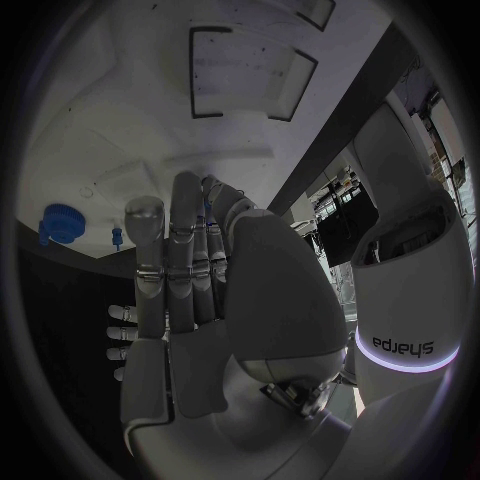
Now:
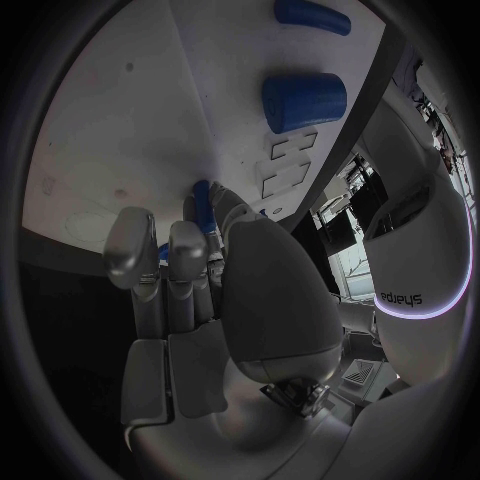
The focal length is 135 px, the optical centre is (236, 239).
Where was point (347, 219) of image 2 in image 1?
[311, 245]
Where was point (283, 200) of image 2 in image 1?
[247, 176]
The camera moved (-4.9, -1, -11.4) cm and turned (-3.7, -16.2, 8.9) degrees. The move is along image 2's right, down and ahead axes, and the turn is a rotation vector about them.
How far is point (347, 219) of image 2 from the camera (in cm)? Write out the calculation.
Same point in image 1: (311, 245)
Lens distortion: too large to triangulate
Estimated depth: about 119.0 cm
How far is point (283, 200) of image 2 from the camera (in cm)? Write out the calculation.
Same point in image 1: (247, 176)
Lens distortion: too large to triangulate
Estimated depth: about 24.9 cm
